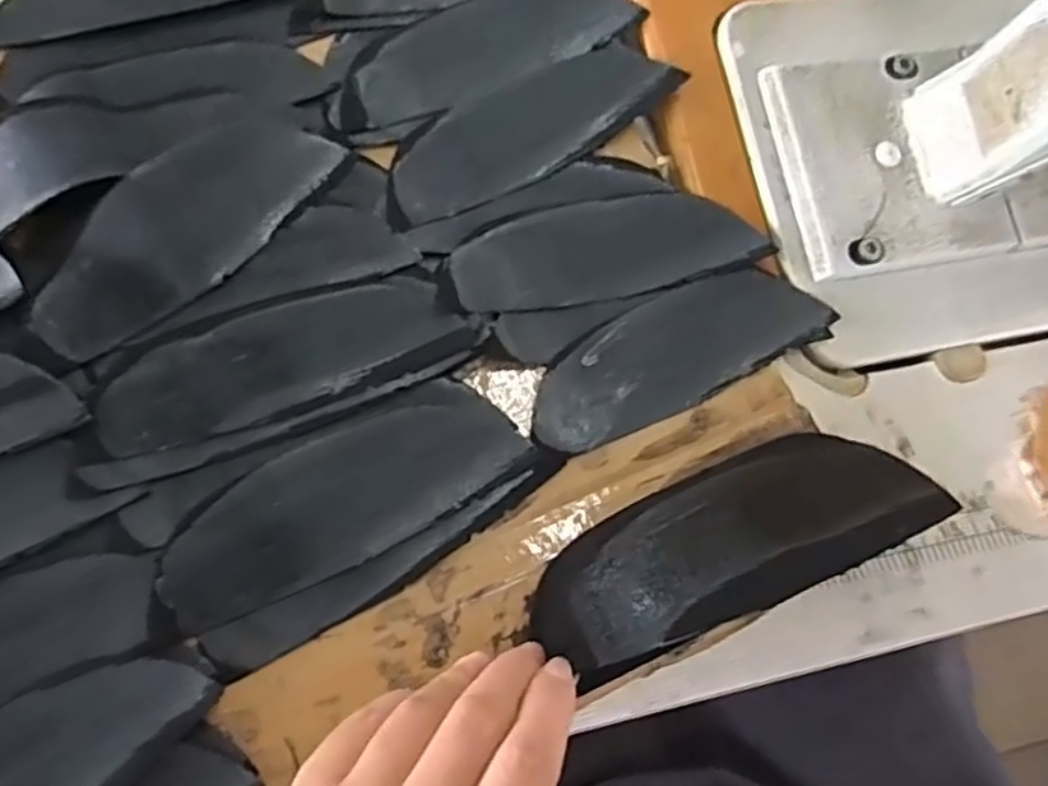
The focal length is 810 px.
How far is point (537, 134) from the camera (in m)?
0.34
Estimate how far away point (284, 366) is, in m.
0.30
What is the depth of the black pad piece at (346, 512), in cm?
29.6
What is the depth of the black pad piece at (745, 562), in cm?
28.1
